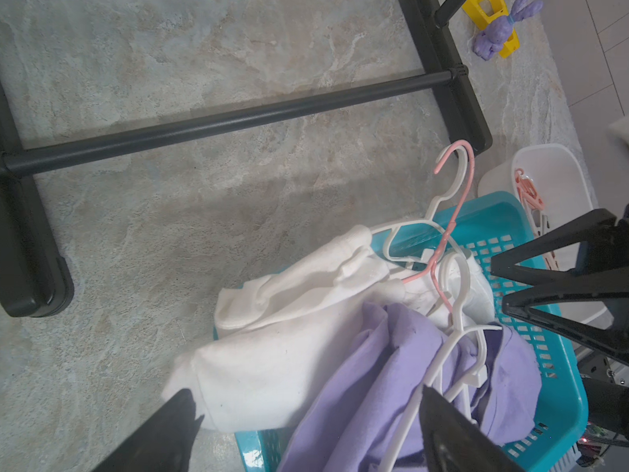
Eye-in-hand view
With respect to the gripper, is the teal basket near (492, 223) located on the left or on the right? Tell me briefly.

right

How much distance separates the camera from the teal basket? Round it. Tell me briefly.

0.32m from the camera.

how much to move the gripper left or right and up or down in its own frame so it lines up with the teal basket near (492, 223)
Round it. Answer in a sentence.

It's 0.22m to the right and 0.04m down in the gripper's frame.

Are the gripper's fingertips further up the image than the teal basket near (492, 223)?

No.

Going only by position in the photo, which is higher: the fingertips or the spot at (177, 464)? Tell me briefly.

The fingertips are higher in the photo.

